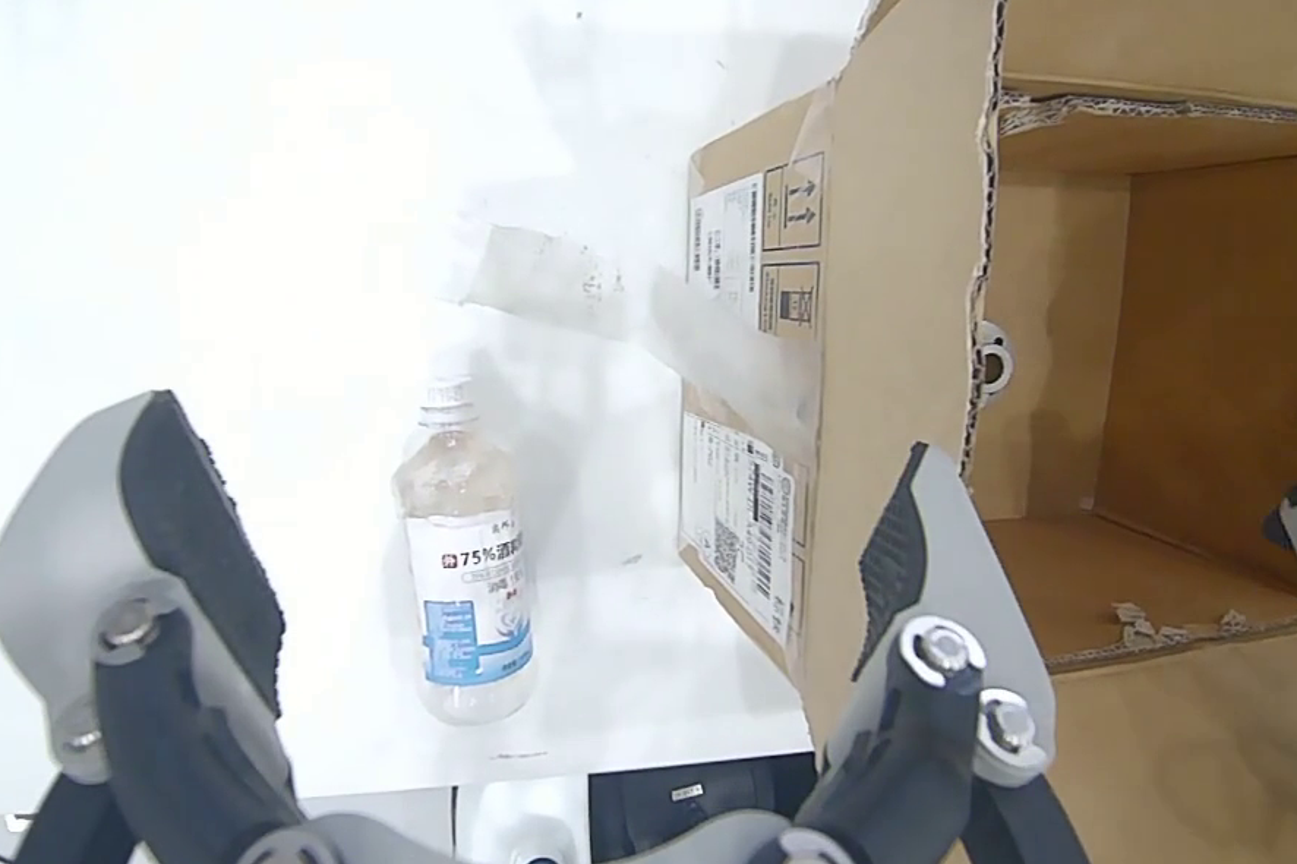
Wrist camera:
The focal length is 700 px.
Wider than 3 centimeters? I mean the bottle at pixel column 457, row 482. yes
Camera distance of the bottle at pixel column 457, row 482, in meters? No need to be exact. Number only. 0.35
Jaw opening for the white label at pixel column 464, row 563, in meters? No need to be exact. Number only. 0.06
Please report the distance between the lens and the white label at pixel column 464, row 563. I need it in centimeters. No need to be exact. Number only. 35
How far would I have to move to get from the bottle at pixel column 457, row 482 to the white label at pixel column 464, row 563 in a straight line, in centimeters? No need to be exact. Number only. 4
